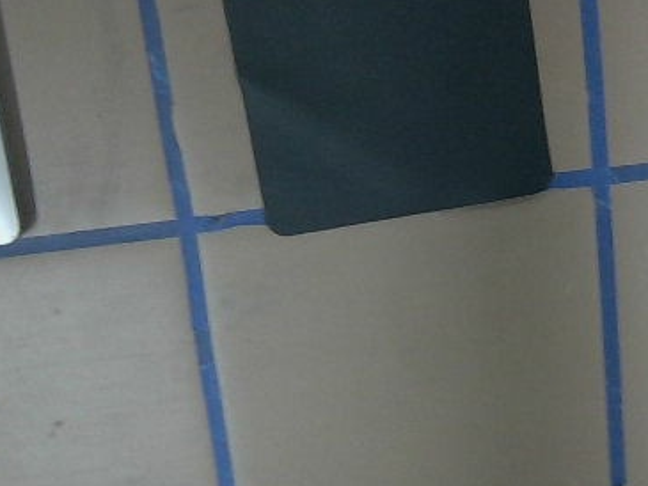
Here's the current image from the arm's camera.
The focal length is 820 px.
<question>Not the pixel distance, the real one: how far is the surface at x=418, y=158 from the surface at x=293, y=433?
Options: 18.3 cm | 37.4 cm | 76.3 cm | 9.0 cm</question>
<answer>18.3 cm</answer>
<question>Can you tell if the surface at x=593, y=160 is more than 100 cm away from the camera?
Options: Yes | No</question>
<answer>No</answer>
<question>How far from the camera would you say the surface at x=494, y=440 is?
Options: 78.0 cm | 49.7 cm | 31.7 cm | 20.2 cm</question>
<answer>49.7 cm</answer>
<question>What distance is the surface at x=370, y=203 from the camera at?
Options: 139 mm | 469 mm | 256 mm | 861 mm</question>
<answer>469 mm</answer>
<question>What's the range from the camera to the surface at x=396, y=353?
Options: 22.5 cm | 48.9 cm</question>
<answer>48.9 cm</answer>
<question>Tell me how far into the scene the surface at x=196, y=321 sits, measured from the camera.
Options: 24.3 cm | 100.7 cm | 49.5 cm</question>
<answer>49.5 cm</answer>
